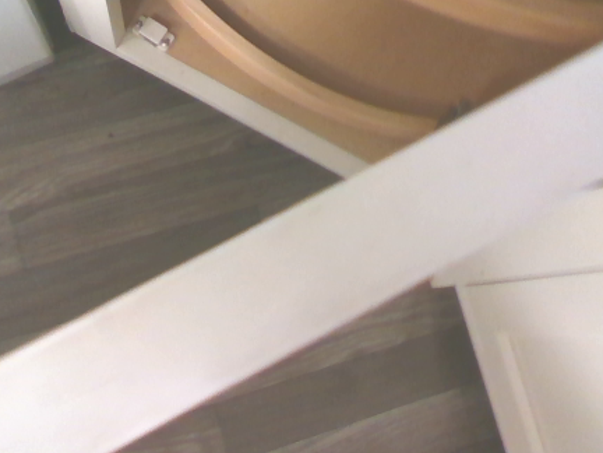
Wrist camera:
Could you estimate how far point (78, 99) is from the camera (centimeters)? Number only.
95.6
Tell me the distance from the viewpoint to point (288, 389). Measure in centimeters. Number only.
96.1
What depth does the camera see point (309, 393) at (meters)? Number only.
0.964
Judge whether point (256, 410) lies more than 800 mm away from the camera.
Yep.
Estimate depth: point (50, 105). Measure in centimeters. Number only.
95.1
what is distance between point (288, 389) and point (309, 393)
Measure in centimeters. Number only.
2.4
